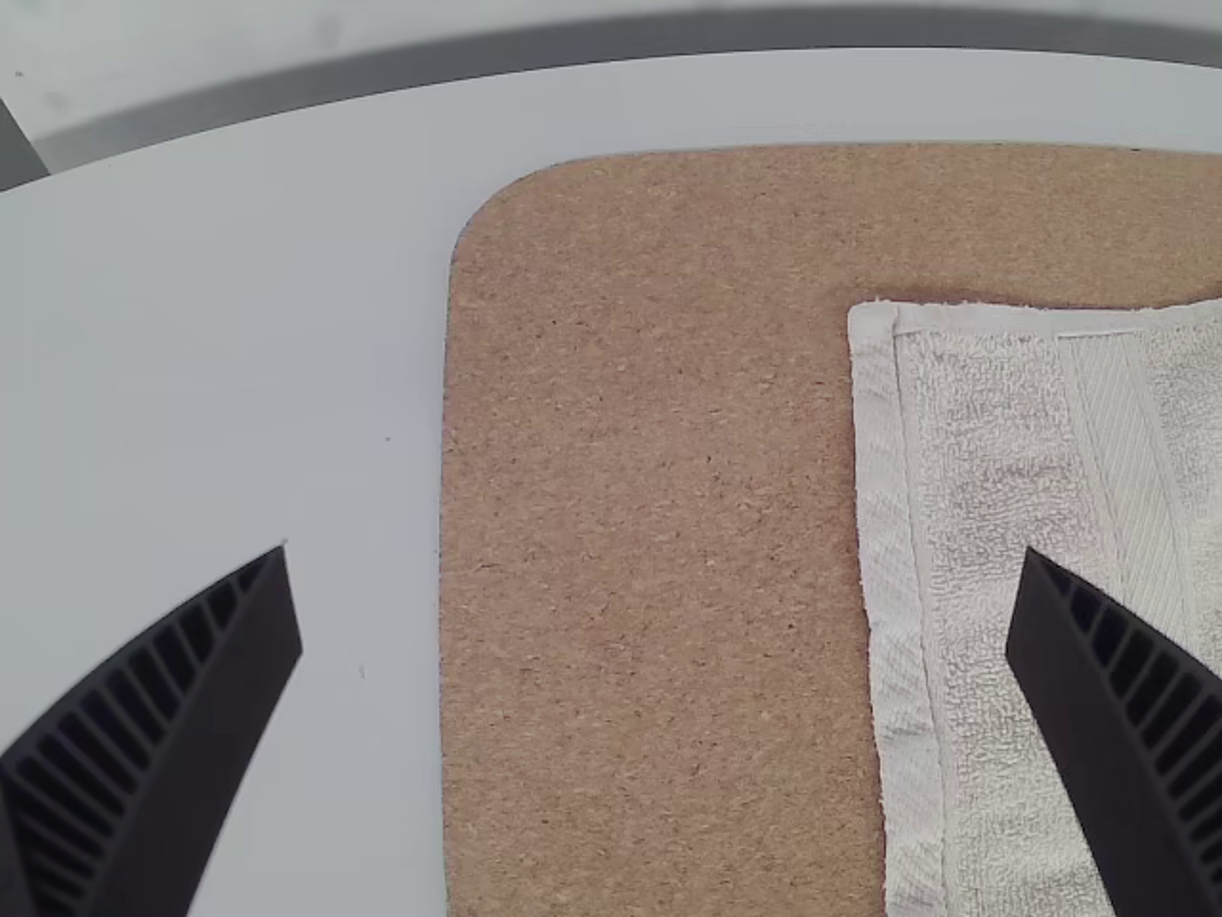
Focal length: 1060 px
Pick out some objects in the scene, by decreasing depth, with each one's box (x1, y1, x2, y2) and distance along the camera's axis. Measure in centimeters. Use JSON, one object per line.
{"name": "white towel", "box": [850, 300, 1222, 917], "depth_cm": 25.6}
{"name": "brown cork mat", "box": [441, 147, 1222, 917], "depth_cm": 24.4}

